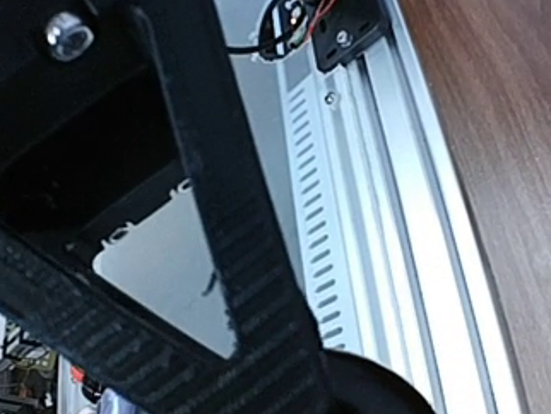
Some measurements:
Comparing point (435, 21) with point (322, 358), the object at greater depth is point (435, 21).
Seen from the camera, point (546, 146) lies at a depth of 27.9 centimetres.
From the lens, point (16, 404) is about 92.2 centimetres away.
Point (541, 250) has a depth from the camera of 26.8 centimetres.
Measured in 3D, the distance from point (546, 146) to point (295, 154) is 20.6 centimetres.
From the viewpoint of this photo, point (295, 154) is 44.2 centimetres away.
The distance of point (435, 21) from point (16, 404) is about 92.5 centimetres.
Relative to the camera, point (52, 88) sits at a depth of 7.3 centimetres.
